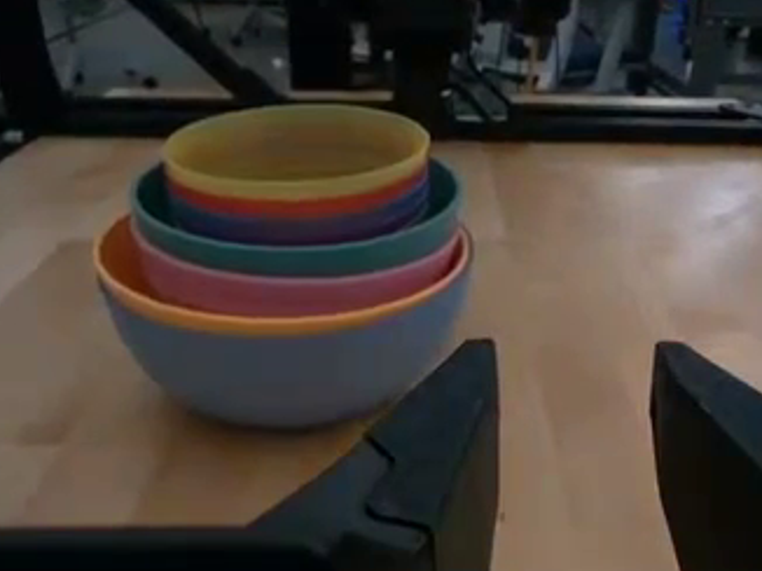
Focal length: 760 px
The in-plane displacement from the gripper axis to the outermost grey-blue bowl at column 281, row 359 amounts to 3.7 inches left and 3.7 inches down.
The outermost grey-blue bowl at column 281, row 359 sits 8.5 inches from the gripper's fingertips.
